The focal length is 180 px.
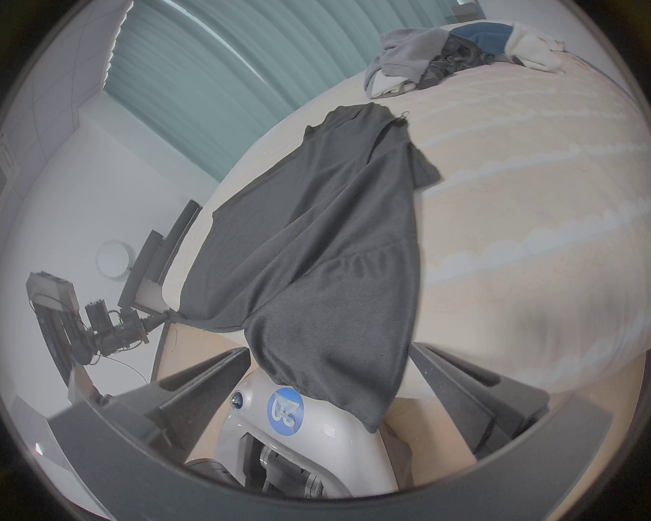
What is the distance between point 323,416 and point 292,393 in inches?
3.15

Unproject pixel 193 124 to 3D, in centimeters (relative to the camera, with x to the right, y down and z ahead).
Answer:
(-155.2, -160.0, 141.6)

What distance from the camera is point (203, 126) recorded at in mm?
1468

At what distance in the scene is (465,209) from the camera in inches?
4.12

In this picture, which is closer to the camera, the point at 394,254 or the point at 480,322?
the point at 480,322

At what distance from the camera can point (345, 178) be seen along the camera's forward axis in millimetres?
202

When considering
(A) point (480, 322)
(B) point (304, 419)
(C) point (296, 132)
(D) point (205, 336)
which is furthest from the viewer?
(D) point (205, 336)

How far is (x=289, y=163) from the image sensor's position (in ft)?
1.152

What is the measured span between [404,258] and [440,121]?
0.669 ft

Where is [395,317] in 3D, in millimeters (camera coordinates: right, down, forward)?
(43, 35, 102)

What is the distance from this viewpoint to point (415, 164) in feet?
0.479

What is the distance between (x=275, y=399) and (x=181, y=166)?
110.88 inches

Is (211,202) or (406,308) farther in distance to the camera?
(211,202)

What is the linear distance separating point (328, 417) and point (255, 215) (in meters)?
0.375

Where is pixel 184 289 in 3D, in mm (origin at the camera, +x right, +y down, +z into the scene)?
(-403, 82, 418)

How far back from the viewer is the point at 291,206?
0.800 feet

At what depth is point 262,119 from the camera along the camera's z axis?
1451 mm

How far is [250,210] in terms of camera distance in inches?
13.56

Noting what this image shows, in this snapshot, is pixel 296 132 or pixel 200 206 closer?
pixel 296 132

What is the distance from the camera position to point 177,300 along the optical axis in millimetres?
455

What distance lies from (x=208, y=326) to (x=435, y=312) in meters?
0.322

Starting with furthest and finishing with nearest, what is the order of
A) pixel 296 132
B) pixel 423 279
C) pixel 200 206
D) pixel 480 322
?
1. pixel 200 206
2. pixel 296 132
3. pixel 423 279
4. pixel 480 322

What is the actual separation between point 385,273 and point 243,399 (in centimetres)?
44.8
